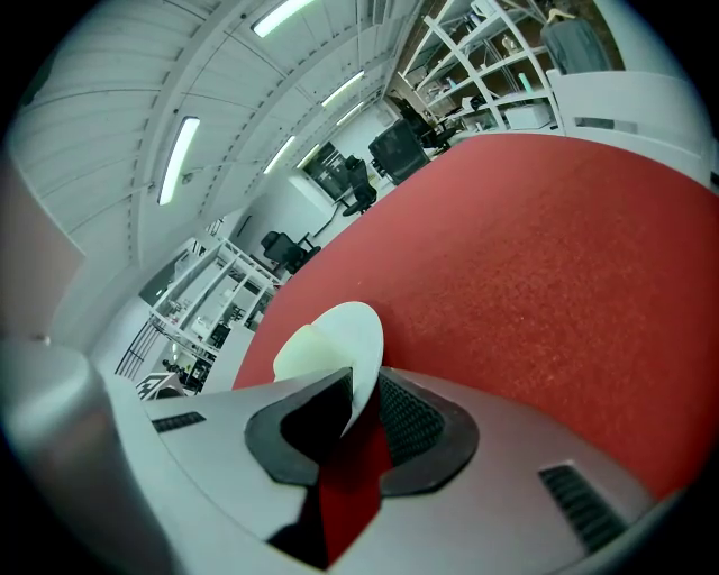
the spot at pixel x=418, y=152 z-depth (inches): 53.3
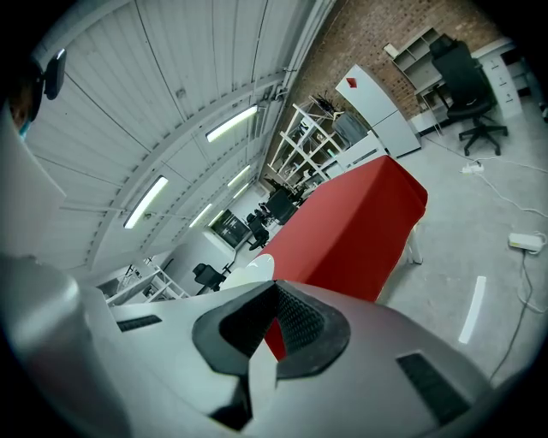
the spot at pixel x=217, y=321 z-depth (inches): 2.1
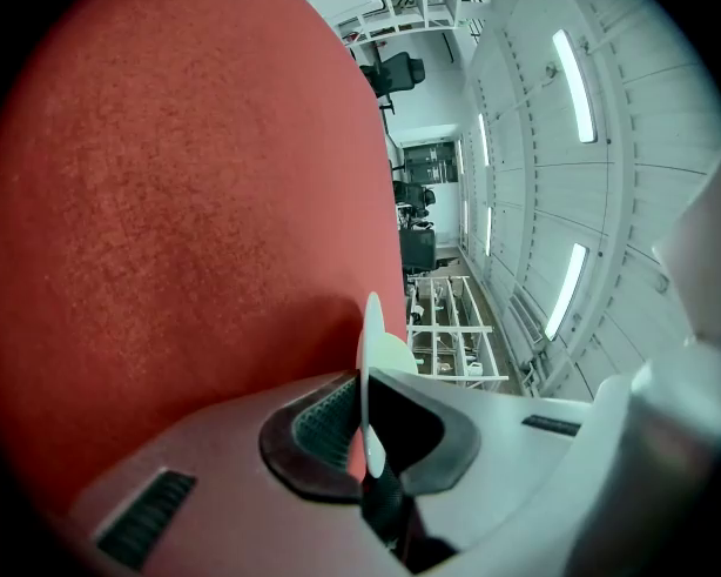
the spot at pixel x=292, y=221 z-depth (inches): 3.3
